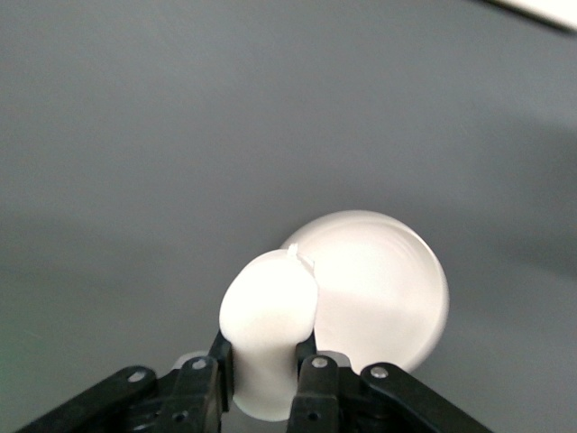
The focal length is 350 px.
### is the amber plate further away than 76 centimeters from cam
This photo doesn't show any amber plate.

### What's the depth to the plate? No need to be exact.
It's roughly 40 centimeters from the lens.

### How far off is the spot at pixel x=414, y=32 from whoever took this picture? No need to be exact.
Approximately 36 centimeters.

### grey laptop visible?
no

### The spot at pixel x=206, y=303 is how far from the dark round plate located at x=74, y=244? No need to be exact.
I can't find the dark round plate in this picture.

